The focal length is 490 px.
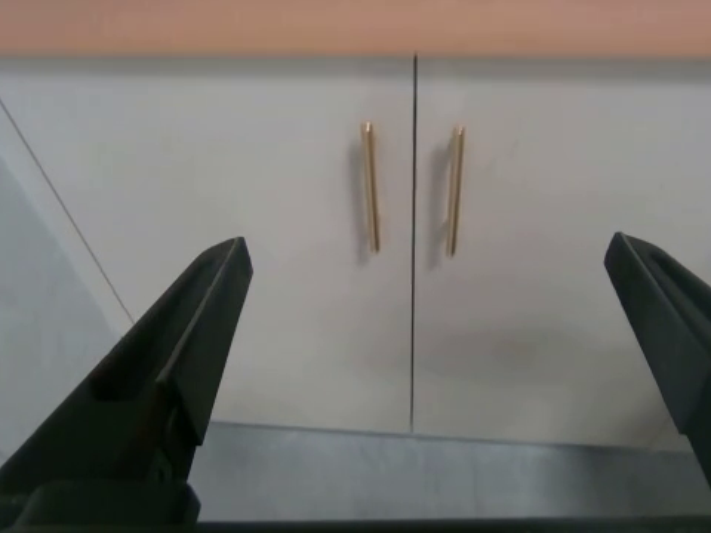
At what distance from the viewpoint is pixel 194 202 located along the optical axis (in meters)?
0.462

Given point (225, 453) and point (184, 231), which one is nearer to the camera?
point (184, 231)

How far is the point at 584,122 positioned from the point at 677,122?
0.069 metres

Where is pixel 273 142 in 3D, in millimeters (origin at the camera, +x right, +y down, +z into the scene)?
(-67, -102, 405)

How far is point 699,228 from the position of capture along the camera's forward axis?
40.2 cm

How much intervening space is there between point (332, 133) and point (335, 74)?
48 mm

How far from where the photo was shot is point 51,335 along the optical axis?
0.581 meters

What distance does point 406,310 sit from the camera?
0.515 meters

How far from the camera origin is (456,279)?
18.76 inches

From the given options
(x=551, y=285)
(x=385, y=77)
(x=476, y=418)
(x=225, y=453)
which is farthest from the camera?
(x=225, y=453)

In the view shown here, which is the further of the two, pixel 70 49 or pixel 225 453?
pixel 225 453

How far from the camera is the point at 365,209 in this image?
436 mm

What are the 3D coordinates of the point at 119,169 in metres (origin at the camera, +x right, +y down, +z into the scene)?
(-0.211, -0.087, 0.453)

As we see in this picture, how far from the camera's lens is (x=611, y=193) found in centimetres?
39.1

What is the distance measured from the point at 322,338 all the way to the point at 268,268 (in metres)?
0.113

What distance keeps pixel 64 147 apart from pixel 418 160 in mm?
311

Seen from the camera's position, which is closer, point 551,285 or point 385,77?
point 385,77

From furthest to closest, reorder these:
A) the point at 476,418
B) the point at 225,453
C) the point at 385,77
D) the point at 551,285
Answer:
the point at 225,453, the point at 476,418, the point at 551,285, the point at 385,77

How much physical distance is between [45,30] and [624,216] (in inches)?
18.63

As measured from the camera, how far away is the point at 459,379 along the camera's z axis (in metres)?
0.585

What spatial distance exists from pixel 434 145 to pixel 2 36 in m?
0.324

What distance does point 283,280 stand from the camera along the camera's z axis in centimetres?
51.1

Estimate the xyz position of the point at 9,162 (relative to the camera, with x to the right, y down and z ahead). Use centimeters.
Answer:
(-32.7, -9.9, 48.8)
